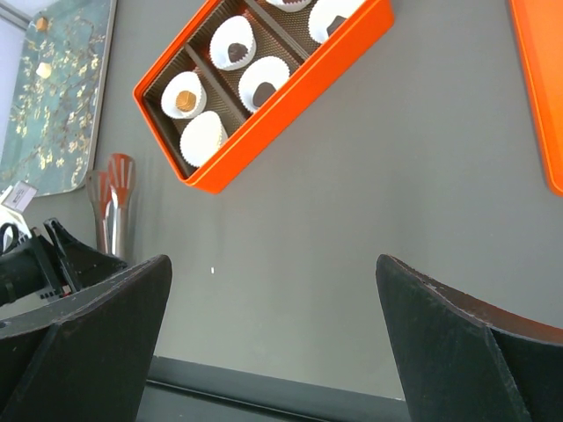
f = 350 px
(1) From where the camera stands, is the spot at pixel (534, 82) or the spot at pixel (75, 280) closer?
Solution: The spot at pixel (534, 82)
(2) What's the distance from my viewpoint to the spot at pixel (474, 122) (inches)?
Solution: 13.4 in
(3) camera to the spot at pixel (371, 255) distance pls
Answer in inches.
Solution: 14.3 in
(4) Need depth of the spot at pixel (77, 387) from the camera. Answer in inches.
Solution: 3.2 in
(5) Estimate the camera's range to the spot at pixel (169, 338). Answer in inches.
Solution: 18.4 in
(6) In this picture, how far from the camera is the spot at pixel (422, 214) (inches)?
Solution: 13.7 in
